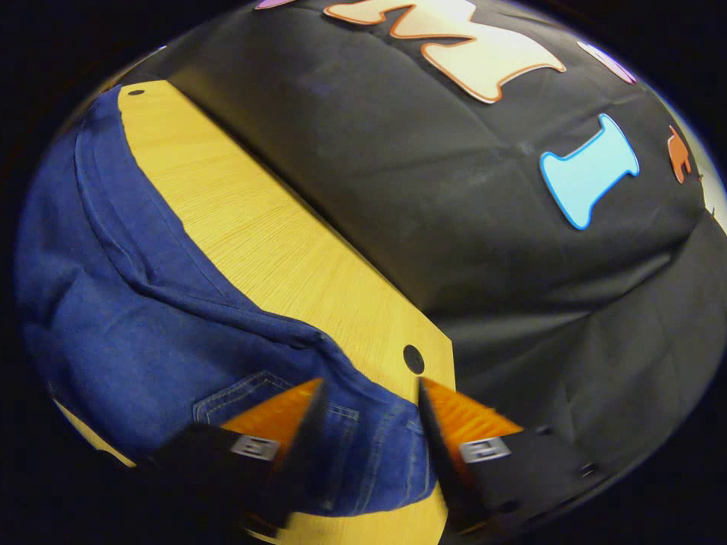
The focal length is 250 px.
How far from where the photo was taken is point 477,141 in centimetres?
25.5

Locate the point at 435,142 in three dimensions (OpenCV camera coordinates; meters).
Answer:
(0.091, -0.196, 0.267)

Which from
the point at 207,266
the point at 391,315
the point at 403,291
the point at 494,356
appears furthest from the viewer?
the point at 494,356

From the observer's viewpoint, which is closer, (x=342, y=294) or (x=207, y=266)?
(x=207, y=266)

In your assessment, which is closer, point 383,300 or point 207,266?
point 207,266

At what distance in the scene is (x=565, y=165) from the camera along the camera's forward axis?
24.6 cm

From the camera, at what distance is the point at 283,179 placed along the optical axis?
1.249 feet

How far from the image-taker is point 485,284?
402mm

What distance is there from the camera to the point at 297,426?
0.080 m

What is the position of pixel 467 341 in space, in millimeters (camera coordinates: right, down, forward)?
(242, 182, 506)

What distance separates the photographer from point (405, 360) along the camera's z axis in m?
0.329

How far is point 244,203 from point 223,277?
14.3 cm

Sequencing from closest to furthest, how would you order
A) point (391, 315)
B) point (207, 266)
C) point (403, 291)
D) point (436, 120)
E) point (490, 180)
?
point (207, 266)
point (436, 120)
point (490, 180)
point (391, 315)
point (403, 291)

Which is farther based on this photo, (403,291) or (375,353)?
(403,291)

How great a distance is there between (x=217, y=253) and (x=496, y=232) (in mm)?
380

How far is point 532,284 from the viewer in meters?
0.394

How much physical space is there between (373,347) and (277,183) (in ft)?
1.104

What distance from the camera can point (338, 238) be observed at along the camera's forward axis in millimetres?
407

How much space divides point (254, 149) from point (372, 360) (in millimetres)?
402

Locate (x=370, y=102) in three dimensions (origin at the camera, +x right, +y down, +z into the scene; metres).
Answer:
(0.004, -0.252, 0.241)

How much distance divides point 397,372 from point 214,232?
306mm

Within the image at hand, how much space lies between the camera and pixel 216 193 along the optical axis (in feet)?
0.858

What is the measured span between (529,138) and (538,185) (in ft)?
0.286
